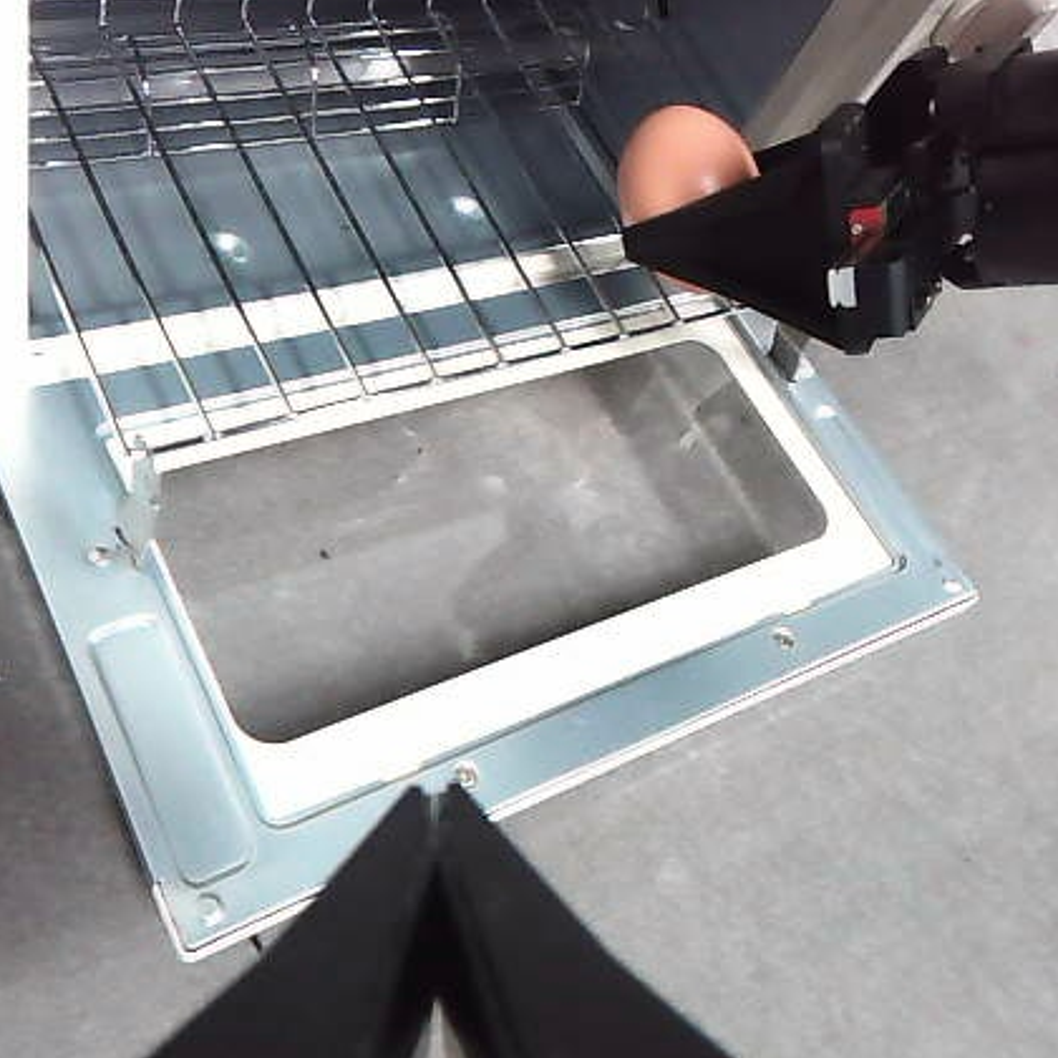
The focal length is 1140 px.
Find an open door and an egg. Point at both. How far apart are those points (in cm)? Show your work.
Open door: pixel (494, 739), depth ≈ 34.6 cm
Egg: pixel (686, 162), depth ≈ 37.3 cm
Gap in the image plane ≈ 19.4 cm
Depth gap = 37.3 - 34.6 = 2.7 cm
Total distance = √(gap in the image plane² + depth gap²) = √(19.4² + 2.7²) = 19.6 cm
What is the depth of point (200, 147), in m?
0.429
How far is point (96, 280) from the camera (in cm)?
39.1
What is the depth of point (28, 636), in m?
0.335
